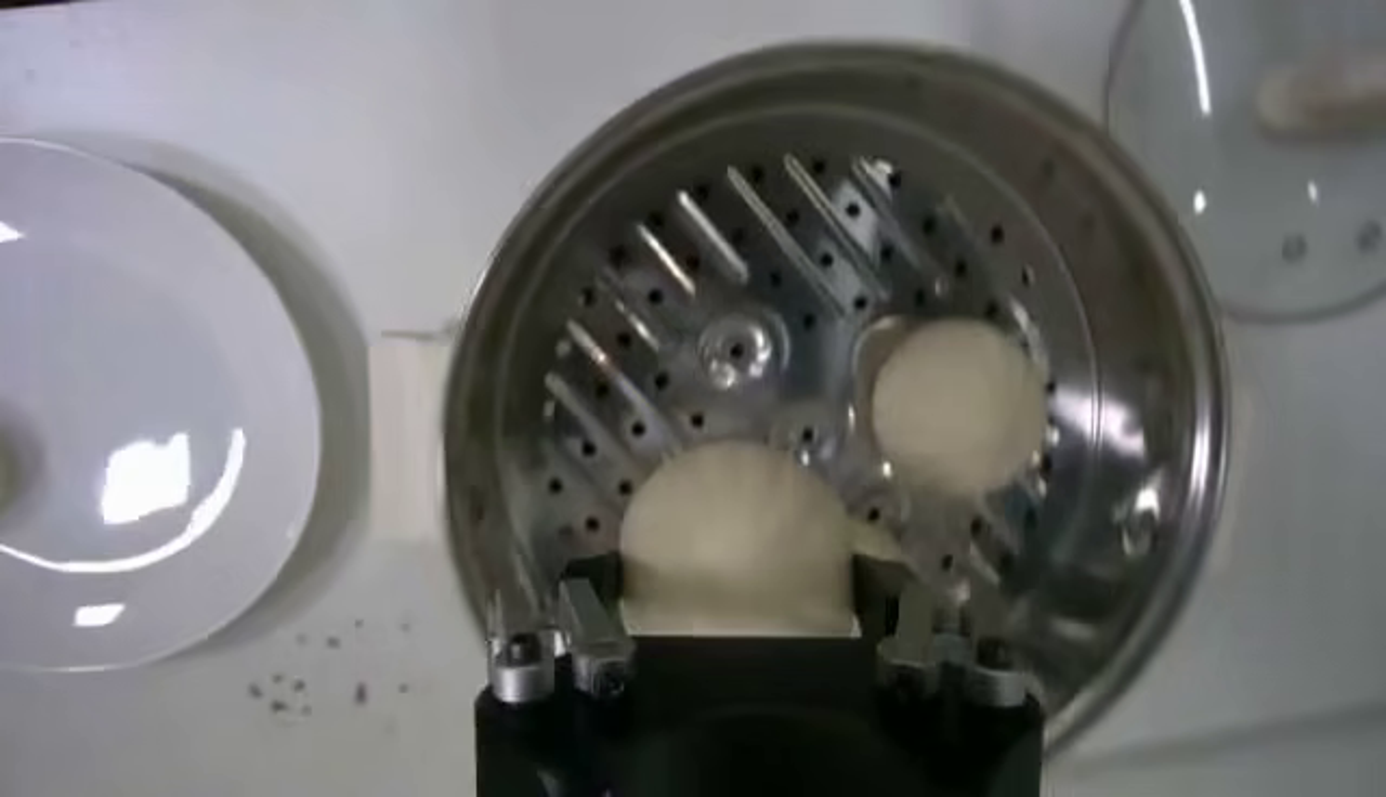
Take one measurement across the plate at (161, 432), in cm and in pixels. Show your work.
True size ≈ 29.9 cm
Opposite edges: (160, 183), (160, 657)
Apparent size = 657 - 183 = 474 px
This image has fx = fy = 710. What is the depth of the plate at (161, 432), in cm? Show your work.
Distance from the camera = focal length × true size / apparent size = 710 × 29.9 / 474 = 44.8 cm
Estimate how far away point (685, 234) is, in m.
0.315
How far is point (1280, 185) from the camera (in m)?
0.475
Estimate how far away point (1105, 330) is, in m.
0.325
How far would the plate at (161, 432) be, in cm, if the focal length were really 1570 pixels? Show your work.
Distance from the camera = focal length × true size / apparent size = 1570 × 29.9 / 474 = 99.0 cm
